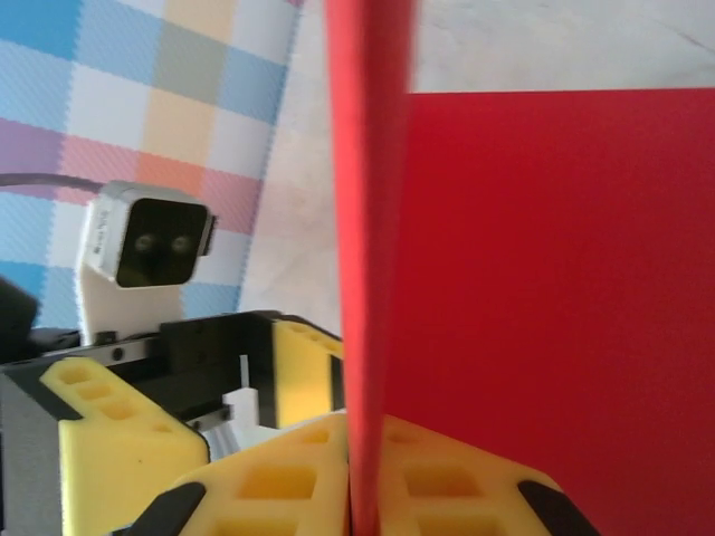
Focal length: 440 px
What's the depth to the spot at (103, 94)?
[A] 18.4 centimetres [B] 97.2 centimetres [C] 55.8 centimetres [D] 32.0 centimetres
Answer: [C] 55.8 centimetres
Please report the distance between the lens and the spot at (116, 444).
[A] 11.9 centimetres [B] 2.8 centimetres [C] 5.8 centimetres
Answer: [A] 11.9 centimetres
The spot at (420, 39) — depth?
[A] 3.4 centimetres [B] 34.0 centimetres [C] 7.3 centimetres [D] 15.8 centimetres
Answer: [B] 34.0 centimetres
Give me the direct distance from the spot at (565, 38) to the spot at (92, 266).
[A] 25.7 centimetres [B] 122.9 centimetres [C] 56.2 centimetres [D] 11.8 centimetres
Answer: [A] 25.7 centimetres
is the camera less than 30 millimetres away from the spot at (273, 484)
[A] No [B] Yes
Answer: [A] No
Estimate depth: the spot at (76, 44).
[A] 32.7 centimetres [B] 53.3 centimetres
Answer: [B] 53.3 centimetres
